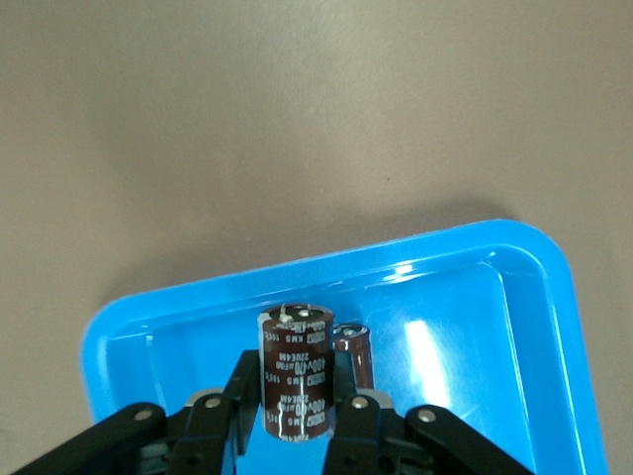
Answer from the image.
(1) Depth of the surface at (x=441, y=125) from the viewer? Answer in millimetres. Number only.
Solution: 219
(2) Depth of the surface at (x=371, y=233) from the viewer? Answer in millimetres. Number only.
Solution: 225
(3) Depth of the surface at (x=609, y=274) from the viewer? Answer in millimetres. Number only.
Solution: 219
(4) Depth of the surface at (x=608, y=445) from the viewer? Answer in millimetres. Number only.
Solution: 225
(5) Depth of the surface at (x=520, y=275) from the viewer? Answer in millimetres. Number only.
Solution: 205
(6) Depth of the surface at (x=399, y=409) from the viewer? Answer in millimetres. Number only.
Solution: 229
